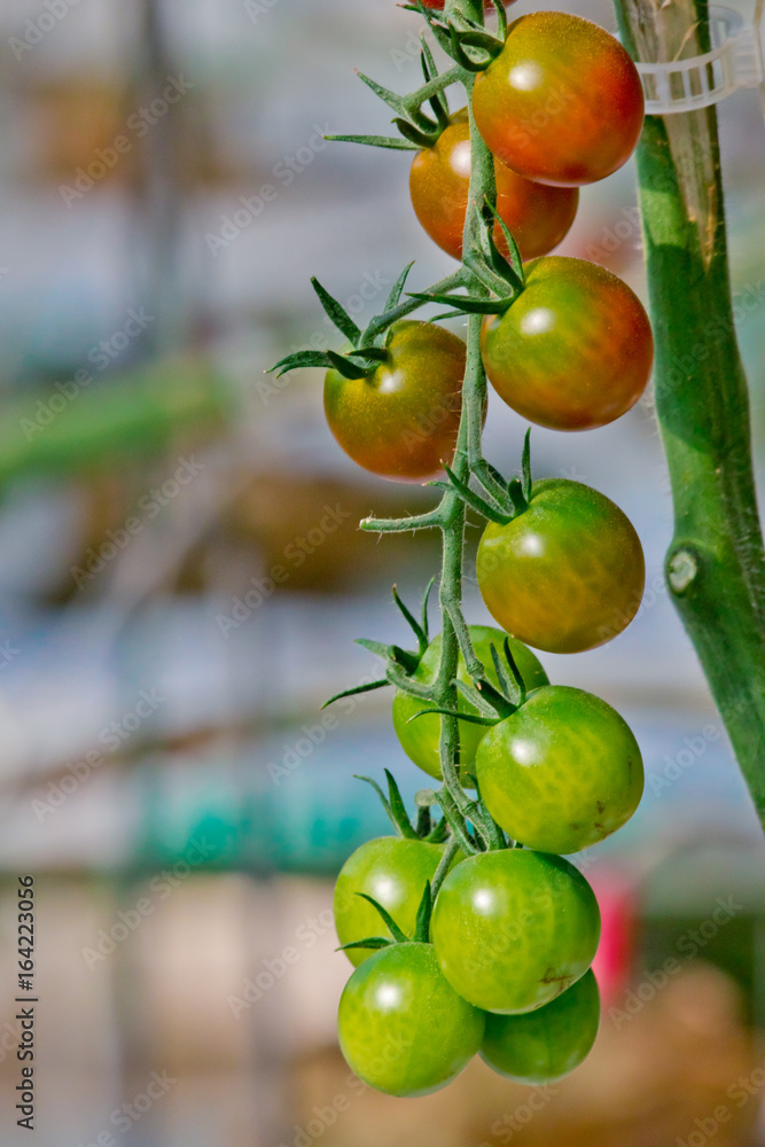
Judging from the image, how far is the green sepal located at (465, 303) from the red ripening tomato located at (560, 101)?

Looks like 3.9 cm.

How far is the green sepal located at (465, 303) from me, looking through this camera?

Roughly 25.4 cm.

distance from camera to the red ripening tomato located at (560, 101)?

Looks like 26.0 cm.

Could you check if the surface at (543, 797) is closer to the camera than 10 cm? Return a boolean.

false

The tomato calyx located at (499, 491) — depth?

26.7 cm from the camera.

please estimate depth for the surface at (477, 964)

Estimated at 25.9 cm.

What's the depth of the surface at (512, 719) in this frame?

The surface at (512, 719) sits about 26.4 cm away.

What's the straight distance from the tomato calyx located at (499, 491) over to the green cherry tomato located at (563, 568)?

Roughly 1.8 cm.

